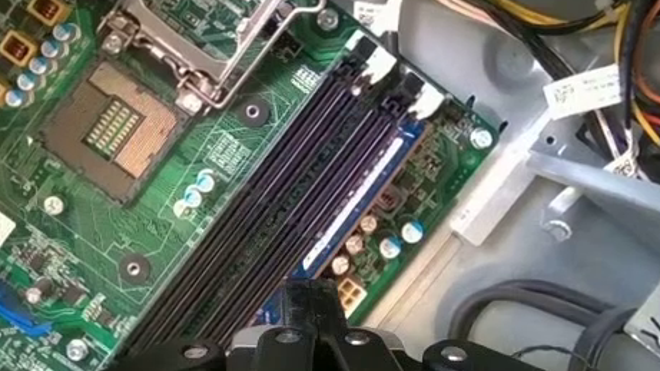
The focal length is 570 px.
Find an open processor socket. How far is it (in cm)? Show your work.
Location: (119, 123)
Opposite edges: (68, 97), (156, 162)
Span in the image = √((156 − 68)² + (162 − 97)²) = 109 px
True span ≈ 4.0 cm
Depth = focal length × true span / span in the image = 570 × 4.0 / 109 = 20.9 cm
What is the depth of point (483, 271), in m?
0.23
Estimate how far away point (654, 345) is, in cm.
17.4
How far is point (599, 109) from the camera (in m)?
0.20
